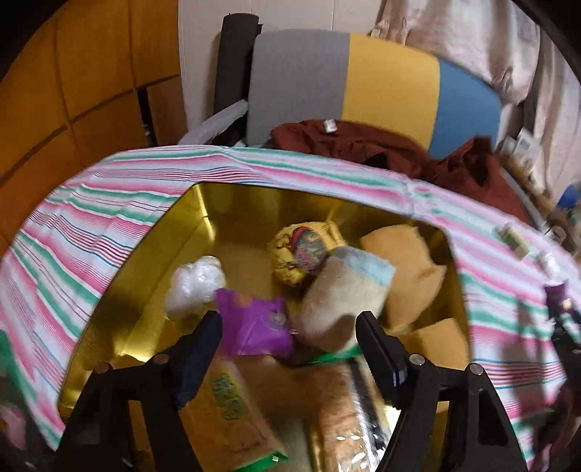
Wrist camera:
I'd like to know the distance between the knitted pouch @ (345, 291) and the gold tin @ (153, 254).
17.5 centimeters.
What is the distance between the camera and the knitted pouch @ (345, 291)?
12.8 centimeters.
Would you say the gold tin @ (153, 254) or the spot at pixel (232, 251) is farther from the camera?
The spot at pixel (232, 251).
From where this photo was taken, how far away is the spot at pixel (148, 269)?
18.3 centimeters.
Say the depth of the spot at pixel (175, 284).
15.8 centimeters.
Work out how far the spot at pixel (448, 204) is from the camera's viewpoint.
31.0 centimeters.
